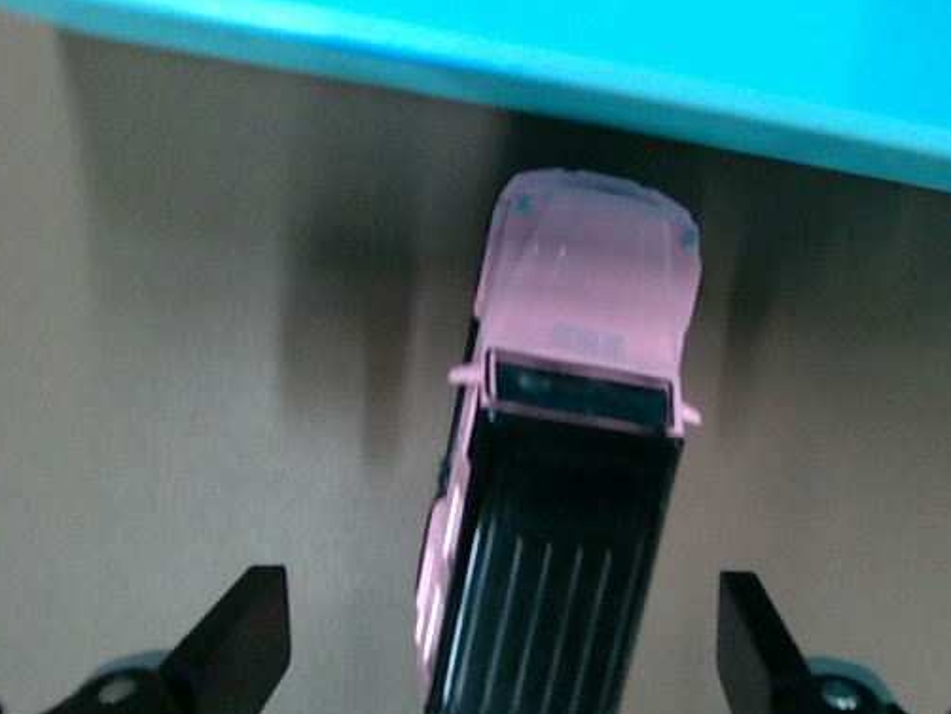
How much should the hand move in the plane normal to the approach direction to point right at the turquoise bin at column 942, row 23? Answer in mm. right 119 millimeters, up 137 millimeters
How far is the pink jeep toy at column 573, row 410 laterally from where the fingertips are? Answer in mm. right 14 millimeters
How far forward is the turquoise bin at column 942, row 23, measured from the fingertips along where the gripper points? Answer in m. 0.054 meters
